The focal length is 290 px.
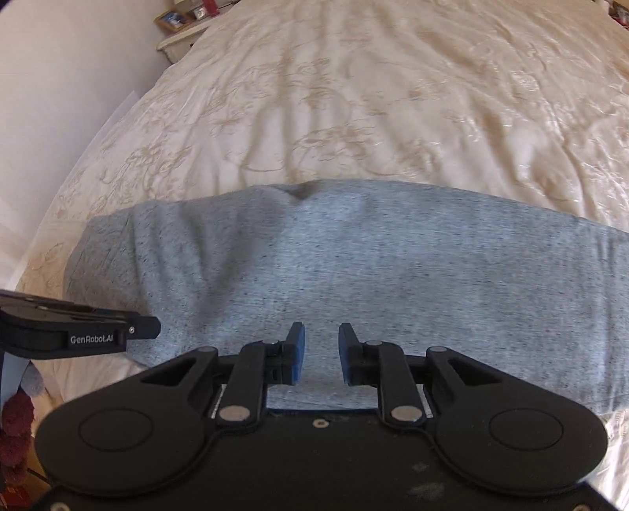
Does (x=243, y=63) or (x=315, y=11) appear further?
(x=315, y=11)

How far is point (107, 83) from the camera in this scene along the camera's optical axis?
0.98 metres

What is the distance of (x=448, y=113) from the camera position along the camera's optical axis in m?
0.31

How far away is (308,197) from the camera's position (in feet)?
0.92

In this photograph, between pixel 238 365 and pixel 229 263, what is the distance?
20.6cm

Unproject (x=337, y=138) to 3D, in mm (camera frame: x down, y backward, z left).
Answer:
(-145, -324, -17)

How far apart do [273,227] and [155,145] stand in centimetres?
31.2

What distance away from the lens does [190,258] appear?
11.00 inches

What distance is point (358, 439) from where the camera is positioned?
0.05 m

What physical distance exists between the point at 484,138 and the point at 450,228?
14.4 centimetres

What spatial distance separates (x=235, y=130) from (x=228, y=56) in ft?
1.08

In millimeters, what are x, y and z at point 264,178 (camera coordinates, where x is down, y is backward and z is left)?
(-97, -326, 66)

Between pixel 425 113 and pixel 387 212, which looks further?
pixel 425 113

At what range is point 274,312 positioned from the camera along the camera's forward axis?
24.8 centimetres

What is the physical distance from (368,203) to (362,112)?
0.502 ft

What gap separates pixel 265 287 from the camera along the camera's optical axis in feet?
0.85

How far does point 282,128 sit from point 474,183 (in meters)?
0.24

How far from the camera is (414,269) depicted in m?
0.23

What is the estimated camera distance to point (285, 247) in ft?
0.88

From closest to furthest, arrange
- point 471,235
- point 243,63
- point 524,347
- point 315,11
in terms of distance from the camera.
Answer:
point 524,347
point 471,235
point 243,63
point 315,11

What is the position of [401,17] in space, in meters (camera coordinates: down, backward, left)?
(-0.543, -0.466, -0.176)

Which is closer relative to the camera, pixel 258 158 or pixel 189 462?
pixel 189 462

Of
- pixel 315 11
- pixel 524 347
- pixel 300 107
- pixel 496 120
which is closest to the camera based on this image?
pixel 524 347
